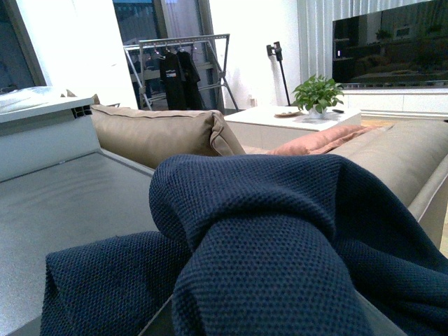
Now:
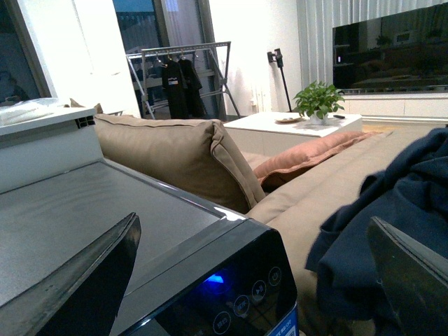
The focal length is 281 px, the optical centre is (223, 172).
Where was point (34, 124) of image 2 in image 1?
[29, 113]
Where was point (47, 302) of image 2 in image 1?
on the gripper
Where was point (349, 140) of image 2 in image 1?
[349, 134]
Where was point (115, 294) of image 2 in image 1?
on the gripper
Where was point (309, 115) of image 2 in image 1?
[307, 109]
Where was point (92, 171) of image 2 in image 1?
[88, 162]
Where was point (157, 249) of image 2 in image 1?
hidden
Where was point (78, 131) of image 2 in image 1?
[74, 121]
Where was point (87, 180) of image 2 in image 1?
[84, 171]
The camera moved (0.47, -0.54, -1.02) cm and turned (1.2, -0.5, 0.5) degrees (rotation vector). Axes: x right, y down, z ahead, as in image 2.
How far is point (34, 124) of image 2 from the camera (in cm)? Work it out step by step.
In image 1: (29, 113)
Lens distortion: small
Without the rotation = (29, 113) rotated by (-1.2, 0.5, -0.5) degrees = (33, 121)
Parallax in y = 121 - 124 = -3 px, too small to triangulate
Depth by eye: about 55.6 cm
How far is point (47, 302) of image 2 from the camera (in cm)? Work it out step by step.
In image 1: it moves with the camera, so can't triangulate
Depth by eye: about 6.2 cm
